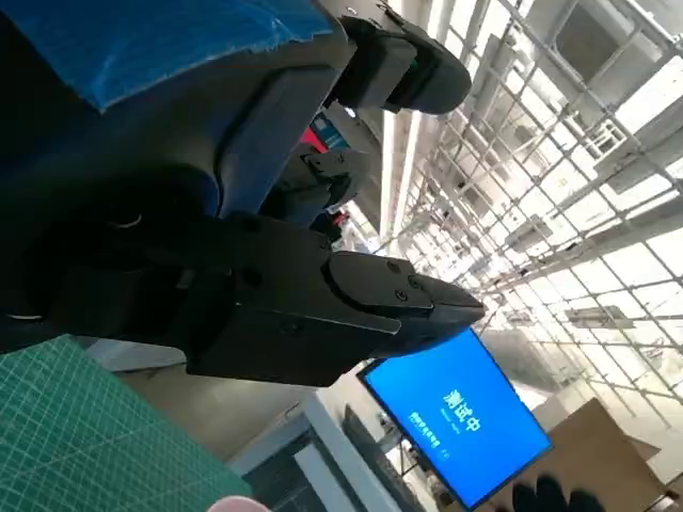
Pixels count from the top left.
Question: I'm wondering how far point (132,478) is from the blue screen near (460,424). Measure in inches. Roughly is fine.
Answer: ~40 inches

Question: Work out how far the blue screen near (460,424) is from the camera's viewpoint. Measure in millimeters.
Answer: ~1180 millimeters

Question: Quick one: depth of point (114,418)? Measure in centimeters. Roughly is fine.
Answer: ~39 centimeters

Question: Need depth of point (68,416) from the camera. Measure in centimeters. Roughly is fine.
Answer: ~34 centimeters

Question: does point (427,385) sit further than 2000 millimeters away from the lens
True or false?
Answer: false

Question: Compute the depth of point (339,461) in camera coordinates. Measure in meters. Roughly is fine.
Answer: ~1.01 meters

